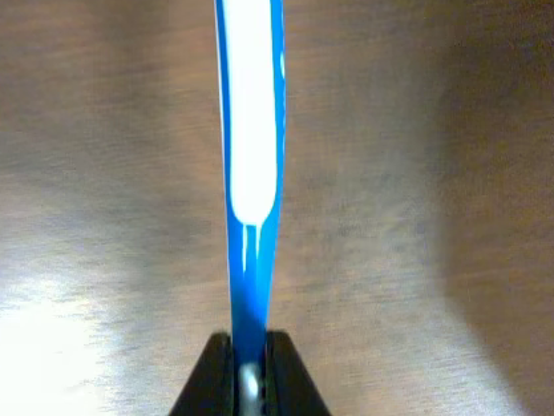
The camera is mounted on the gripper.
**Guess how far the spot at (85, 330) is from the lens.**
It's about 13.0 cm away.

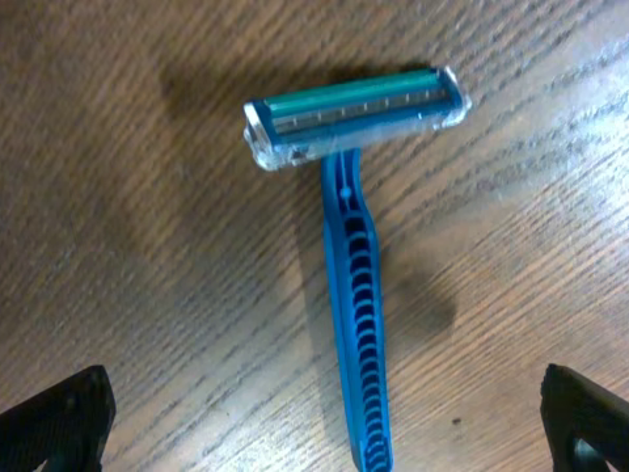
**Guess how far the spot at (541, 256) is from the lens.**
It's about 10.6 cm away.

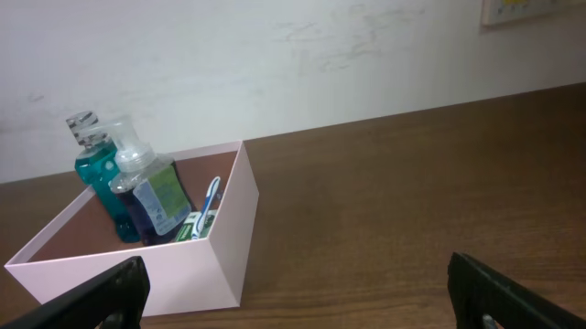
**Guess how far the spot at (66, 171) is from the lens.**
It's about 69.6 cm away.

